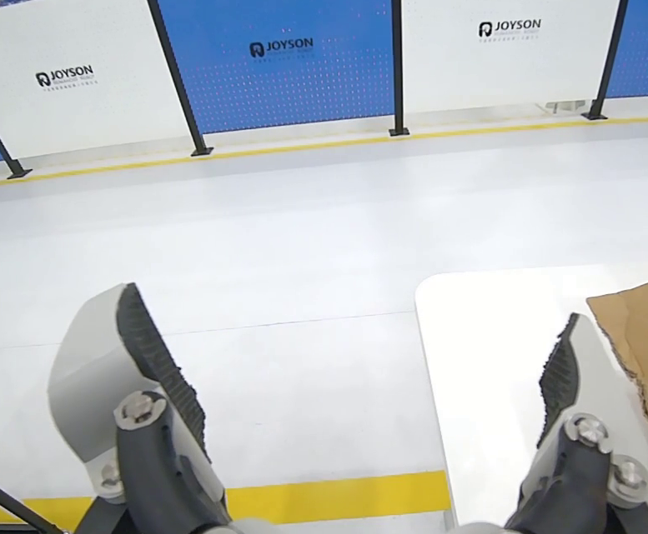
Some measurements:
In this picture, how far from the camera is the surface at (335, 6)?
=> 2.358 metres.
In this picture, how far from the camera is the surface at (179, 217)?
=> 2.120 metres.
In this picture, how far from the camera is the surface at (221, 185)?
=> 2.375 metres.
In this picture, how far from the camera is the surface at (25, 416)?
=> 1.245 metres.
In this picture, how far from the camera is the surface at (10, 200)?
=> 2.540 metres.
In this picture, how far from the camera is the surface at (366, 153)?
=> 2.514 metres.
